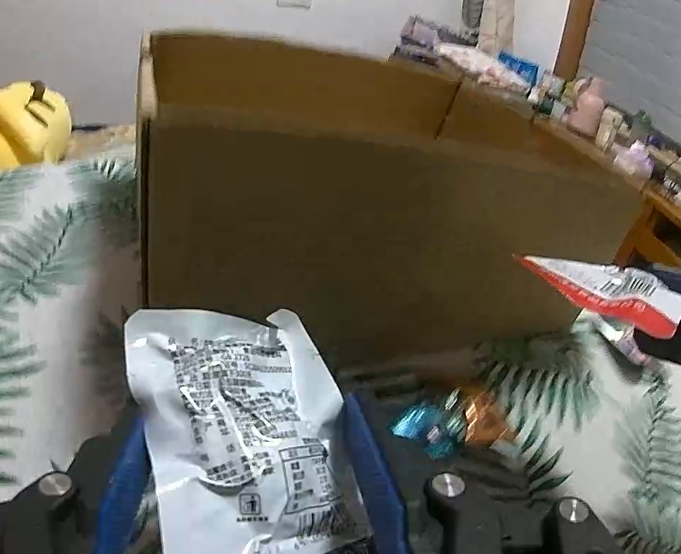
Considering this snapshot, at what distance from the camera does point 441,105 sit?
16.42 inches

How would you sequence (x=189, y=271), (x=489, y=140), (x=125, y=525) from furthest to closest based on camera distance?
1. (x=489, y=140)
2. (x=189, y=271)
3. (x=125, y=525)

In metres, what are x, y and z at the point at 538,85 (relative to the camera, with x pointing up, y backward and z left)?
(0.867, -1.767, -0.956)

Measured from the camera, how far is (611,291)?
0.122 meters

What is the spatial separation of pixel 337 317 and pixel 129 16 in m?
1.900

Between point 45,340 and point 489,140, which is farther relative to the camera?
point 489,140

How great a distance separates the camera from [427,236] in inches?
7.13

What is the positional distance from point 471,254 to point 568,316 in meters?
0.155

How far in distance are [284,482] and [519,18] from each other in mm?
2388

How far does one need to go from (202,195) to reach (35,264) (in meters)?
0.164

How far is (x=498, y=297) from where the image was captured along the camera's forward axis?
0.782 ft

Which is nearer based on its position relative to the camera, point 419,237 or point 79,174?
point 419,237

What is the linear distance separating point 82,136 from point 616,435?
49.94 inches

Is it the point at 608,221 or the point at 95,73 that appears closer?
the point at 608,221

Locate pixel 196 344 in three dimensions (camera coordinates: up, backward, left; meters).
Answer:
(-0.018, -0.111, 0.038)

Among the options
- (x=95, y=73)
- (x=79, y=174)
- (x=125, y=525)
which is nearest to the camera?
(x=125, y=525)

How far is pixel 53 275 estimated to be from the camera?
0.711ft

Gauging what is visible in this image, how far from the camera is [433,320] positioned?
22.6 centimetres

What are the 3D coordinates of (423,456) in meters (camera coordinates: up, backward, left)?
(-0.039, -0.091, -0.020)

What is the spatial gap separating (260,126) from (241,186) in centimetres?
2.1

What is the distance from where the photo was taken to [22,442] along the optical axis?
0.135 meters

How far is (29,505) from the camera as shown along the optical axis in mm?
56

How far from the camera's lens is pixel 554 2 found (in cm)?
162.5
